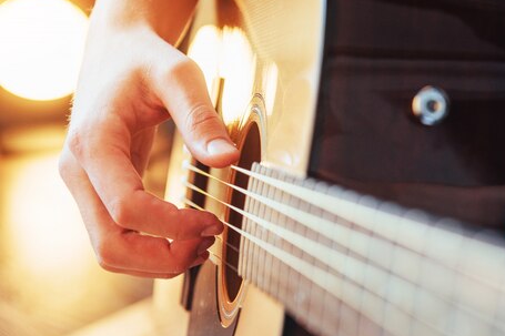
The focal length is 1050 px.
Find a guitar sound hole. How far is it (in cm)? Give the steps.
Position in the image: (235, 222)
Edges: (224, 324), (251, 122)
Apparent span = √((251 − 224)² + (324 − 122)²) = 204 px
Actual span ≈ 10.5 cm
Depth = focal length × actual span / apparent span = 1050 × 10.5 / 204 = 54.0 cm
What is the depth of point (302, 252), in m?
0.438
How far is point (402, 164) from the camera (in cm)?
49.3
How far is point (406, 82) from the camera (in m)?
0.501
